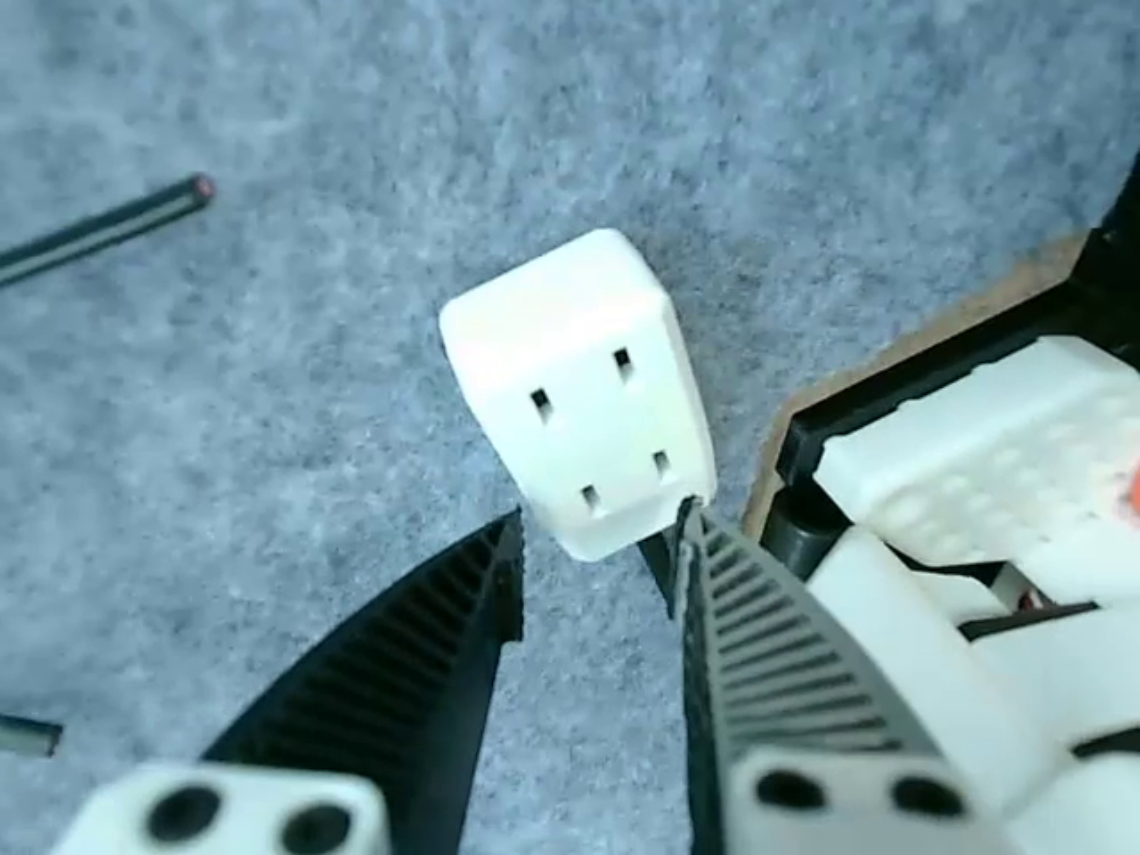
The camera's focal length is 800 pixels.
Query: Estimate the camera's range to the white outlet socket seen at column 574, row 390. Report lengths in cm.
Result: Approx. 11.2 cm.
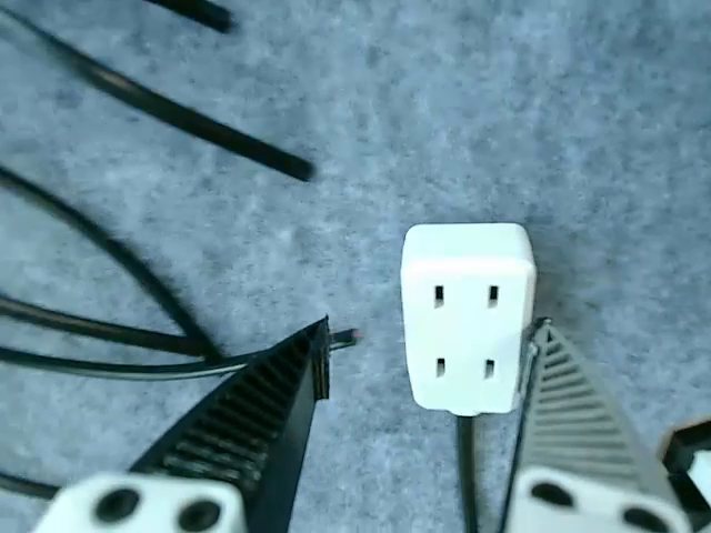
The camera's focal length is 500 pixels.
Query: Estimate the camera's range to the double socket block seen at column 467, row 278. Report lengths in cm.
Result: Approx. 11.2 cm.
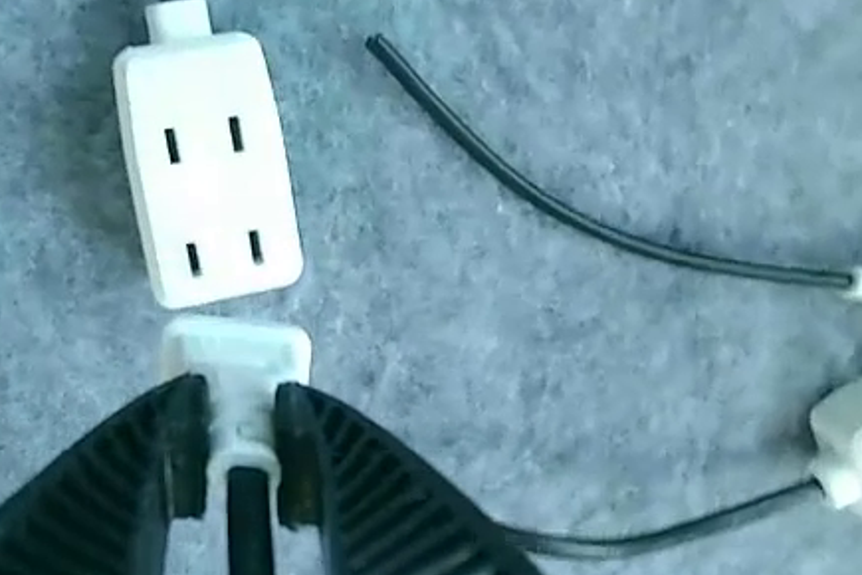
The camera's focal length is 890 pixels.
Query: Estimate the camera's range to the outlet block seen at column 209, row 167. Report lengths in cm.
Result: Approx. 16.4 cm.
